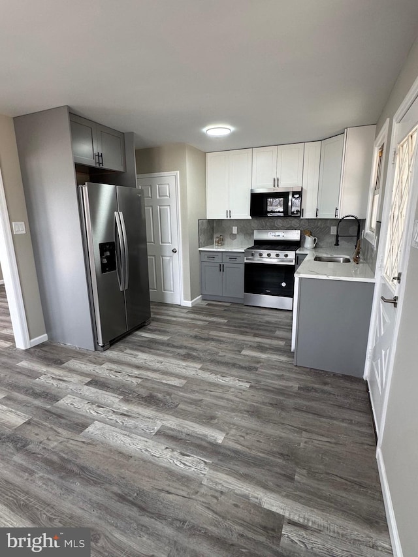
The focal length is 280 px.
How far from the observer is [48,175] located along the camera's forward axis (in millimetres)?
2852

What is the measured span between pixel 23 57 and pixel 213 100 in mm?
1452

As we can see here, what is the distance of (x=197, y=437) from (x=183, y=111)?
2902 millimetres

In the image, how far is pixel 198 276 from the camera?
473cm

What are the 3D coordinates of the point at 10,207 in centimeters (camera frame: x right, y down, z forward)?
(-208, -75, 293)

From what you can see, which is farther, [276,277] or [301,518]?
[276,277]

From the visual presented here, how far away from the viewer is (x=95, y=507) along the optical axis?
1435 millimetres

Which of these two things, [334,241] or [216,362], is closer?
[216,362]

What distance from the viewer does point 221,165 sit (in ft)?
15.0

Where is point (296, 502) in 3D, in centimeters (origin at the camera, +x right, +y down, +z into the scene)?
(45, 116, 145)

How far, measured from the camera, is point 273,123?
320 centimetres

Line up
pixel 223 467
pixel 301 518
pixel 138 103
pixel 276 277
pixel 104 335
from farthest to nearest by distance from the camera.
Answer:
pixel 276 277 → pixel 104 335 → pixel 138 103 → pixel 223 467 → pixel 301 518

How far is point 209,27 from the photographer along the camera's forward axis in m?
1.56

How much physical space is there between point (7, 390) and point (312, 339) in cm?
276

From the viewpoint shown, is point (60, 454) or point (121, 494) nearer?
point (121, 494)

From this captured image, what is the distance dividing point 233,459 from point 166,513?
48 centimetres

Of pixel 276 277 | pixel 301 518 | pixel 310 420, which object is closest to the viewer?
pixel 301 518

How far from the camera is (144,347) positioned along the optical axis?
10.4 feet

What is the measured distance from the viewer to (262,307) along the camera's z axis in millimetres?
4406

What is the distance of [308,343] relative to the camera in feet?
8.72

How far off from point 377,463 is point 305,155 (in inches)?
148

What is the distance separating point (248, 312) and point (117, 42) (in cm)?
339

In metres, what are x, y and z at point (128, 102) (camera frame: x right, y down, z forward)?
(-0.74, -1.60, 2.55)
